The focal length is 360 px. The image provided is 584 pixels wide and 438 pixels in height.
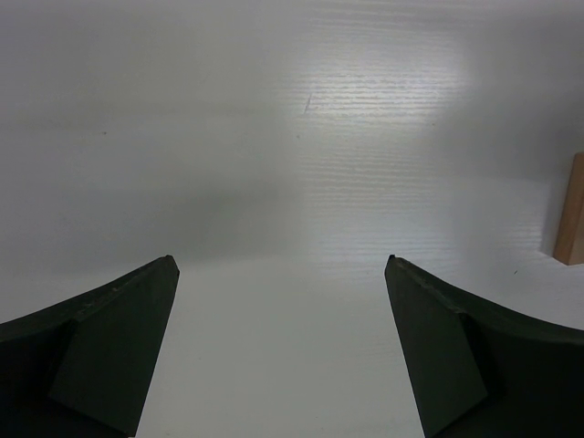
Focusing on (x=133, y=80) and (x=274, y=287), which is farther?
(x=274, y=287)

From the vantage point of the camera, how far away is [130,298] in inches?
4.21

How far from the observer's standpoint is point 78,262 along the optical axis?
9.46 inches

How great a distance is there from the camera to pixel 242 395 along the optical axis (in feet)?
0.99

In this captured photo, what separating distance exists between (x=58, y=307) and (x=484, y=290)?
30.5 centimetres

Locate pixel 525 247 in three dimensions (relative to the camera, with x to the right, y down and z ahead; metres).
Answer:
(0.187, 0.023, 0.289)

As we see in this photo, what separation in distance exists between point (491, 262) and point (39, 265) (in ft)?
1.10

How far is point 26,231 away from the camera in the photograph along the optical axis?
0.23m

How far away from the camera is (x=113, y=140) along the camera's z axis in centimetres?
21.6

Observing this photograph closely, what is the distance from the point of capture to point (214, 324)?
10.76 inches

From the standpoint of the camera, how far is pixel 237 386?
0.30 metres

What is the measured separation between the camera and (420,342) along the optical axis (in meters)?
0.11

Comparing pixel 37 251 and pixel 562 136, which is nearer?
pixel 37 251

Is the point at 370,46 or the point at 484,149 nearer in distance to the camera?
the point at 370,46

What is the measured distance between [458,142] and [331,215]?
0.10 metres

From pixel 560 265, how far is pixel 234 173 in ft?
0.93

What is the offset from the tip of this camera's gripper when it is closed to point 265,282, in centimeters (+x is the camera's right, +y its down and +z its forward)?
(-1.6, 2.8, 11.7)

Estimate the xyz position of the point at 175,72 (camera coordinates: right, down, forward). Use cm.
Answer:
(-7.0, -8.6, 20.8)

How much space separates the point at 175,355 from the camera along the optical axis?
0.914ft

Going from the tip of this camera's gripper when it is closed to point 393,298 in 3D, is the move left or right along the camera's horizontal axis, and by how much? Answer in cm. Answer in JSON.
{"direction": "right", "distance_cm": 4.5}

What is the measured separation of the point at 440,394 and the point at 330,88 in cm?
18.4

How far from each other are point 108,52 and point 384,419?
370 mm

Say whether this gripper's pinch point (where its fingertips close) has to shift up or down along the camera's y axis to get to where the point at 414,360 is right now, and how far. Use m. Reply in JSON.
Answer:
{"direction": "down", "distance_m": 0.027}

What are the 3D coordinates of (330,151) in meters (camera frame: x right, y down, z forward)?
(0.023, -0.045, 0.238)

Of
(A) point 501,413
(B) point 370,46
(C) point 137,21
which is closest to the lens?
(A) point 501,413

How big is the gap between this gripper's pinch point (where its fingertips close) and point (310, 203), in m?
0.11

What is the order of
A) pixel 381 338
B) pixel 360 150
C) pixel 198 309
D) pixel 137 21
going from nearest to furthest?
pixel 137 21 < pixel 360 150 < pixel 198 309 < pixel 381 338
